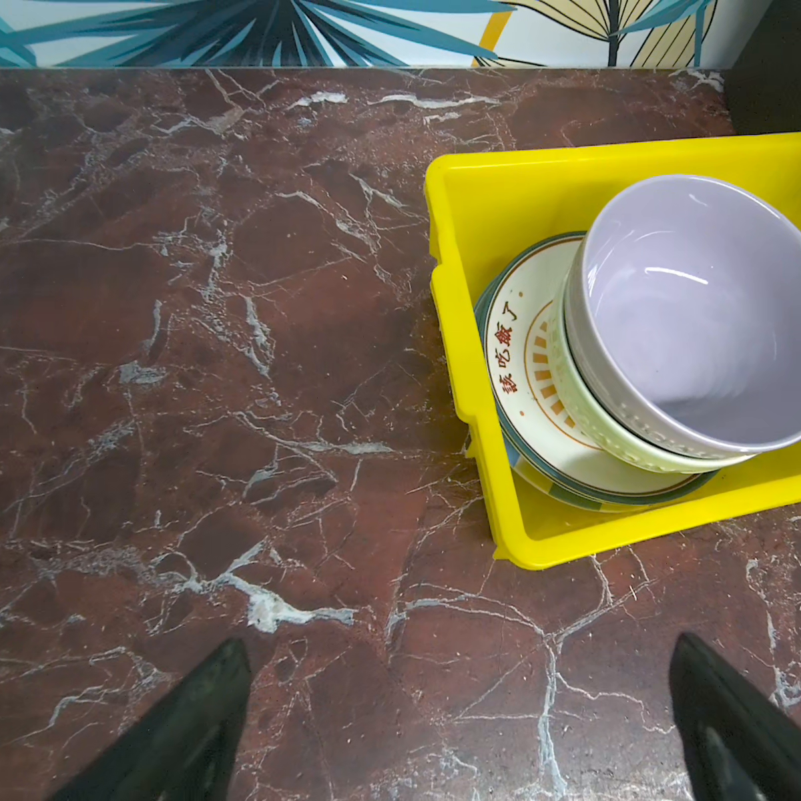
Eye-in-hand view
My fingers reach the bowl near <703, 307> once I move 16.5 cm right, 0.4 cm up and 22.9 cm forward.
